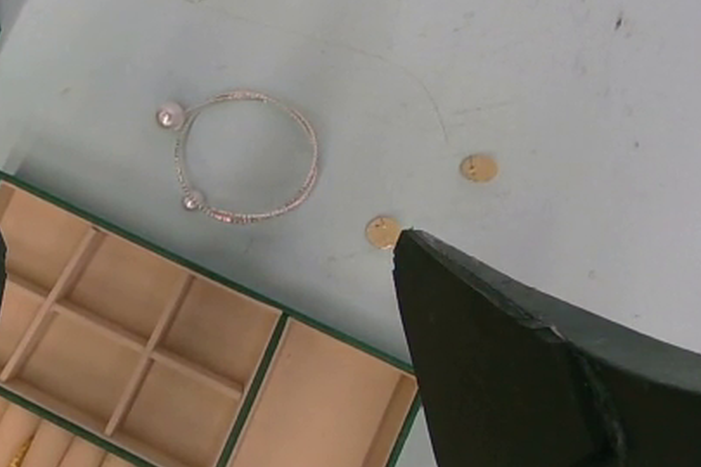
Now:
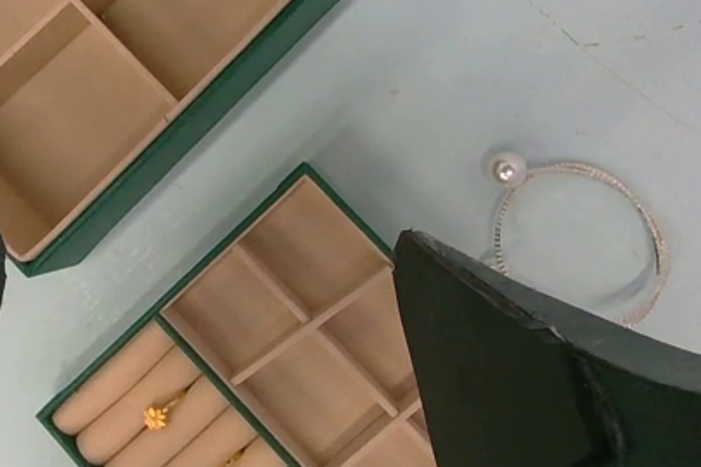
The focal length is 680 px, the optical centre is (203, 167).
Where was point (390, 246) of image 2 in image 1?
[104, 215]
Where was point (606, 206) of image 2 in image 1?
[260, 117]
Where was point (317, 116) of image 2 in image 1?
[10, 133]
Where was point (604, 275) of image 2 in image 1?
[279, 172]
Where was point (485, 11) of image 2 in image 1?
[114, 2]
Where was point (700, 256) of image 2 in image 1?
[344, 128]
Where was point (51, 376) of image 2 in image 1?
out of view
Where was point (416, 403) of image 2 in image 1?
[160, 334]
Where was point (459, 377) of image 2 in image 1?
on the gripper
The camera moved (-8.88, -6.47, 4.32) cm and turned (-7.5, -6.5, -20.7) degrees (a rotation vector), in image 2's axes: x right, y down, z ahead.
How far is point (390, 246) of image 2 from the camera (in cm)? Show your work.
In image 1: (104, 215)
Lens distortion: small
With the camera's turn undone = (104, 215) rotated by (7.5, 6.5, 20.7) degrees = (186, 104)
Shift in x = 186 - 390 = -204 px
Pixels from centre = 186 - 203 = -17 px
Depth = (focal length * move right - pixels from centre * move ahead) / shift = (680 * (-8.88) - (-17) * 4.32) / (-204) = (-6038.4 - (-73.44)) / (-204) = -5964.96 / (-204) = 29.2 cm
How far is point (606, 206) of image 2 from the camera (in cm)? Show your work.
In image 1: (260, 117)
Lens distortion: small
With the camera's turn undone = (260, 117) rotated by (7.5, 6.5, 20.7) degrees = (370, 65)
Shift in x = 370 - 606 = -236 px
Pixels from centre = 370 - 203 = 167 px
Depth = (focal length * move right - pixels from centre * move ahead) / shift = (680 * (-8.88) - 167 * 4.32) / (-236) = (-6038.4 - 721.44) / (-236) = -6759.84 / (-236) = 28.6 cm
